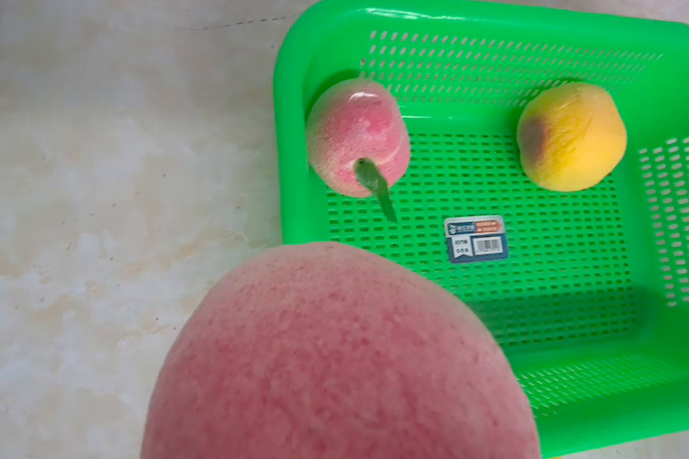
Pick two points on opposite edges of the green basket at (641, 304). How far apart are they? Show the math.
Actual size ≈ 25.6 cm
Edge pixels: (492, 3), (577, 450)
Size in the image = √((577 - 492)² + (450 - 3)²) = 455 px
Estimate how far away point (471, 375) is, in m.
0.073
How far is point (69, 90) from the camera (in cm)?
30.6
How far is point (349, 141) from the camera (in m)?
0.275
